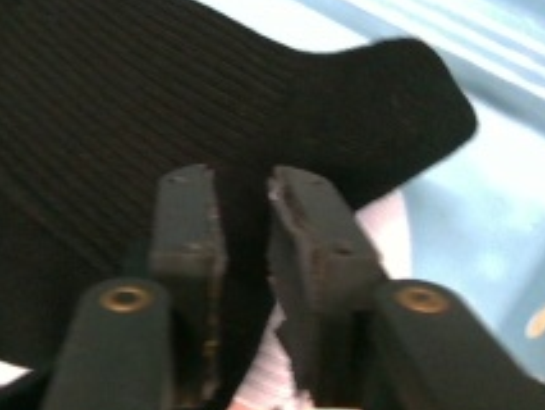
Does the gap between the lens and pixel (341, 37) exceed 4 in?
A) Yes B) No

A) Yes

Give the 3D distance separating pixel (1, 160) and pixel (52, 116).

1.8 cm.

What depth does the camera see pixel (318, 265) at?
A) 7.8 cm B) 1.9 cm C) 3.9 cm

A) 7.8 cm

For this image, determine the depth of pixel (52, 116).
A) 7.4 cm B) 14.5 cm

B) 14.5 cm

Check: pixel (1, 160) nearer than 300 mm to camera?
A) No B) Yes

B) Yes

